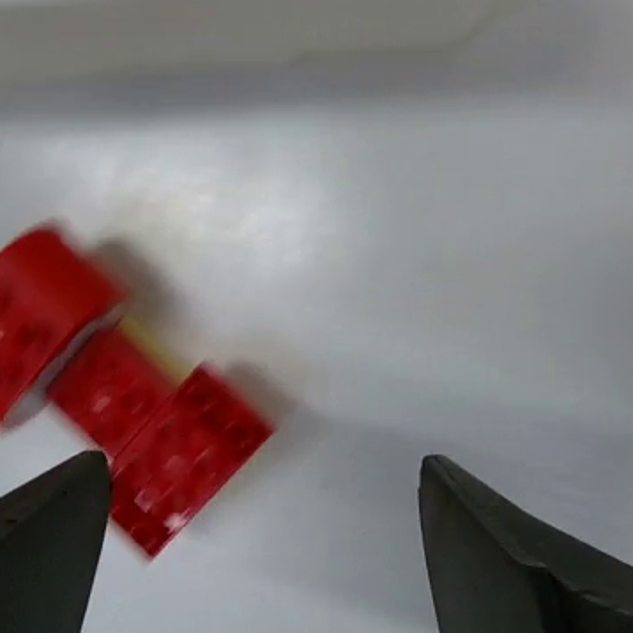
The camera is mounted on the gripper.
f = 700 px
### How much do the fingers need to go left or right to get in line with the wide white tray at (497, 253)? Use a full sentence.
Relative to the jaws, the side-to-side position of the wide white tray at (497, 253) is 7.2 cm right.

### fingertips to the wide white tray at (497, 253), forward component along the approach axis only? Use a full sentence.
The forward offset of the wide white tray at (497, 253) from the gripper's fingertips along the approach axis is 9.1 cm.

